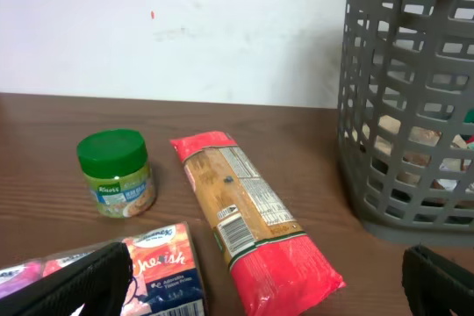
### If tape were laid horizontally from the left edge of the picture, which would it reach using less tape, the jar or the red pasta packet seen at (283, 273)?
the jar

### Which way, left or right, should a helper shove the jar, as seen by the camera, so the gap between it and the gripper shrinks?
right

### After a horizontal flip of this frame, like a selfie preview, where would the container seen at (443, 58) appear: right or left?
left

### Which edge of the long multicoloured tissue pack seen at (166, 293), right or left as the camera sees it, should a person grab to hold it at the end nearest the gripper?
right

### If the image is cropped to the columns between its left edge and the red pasta packet seen at (283, 273)'s center, is the long multicoloured tissue pack's center inside the crop?
yes

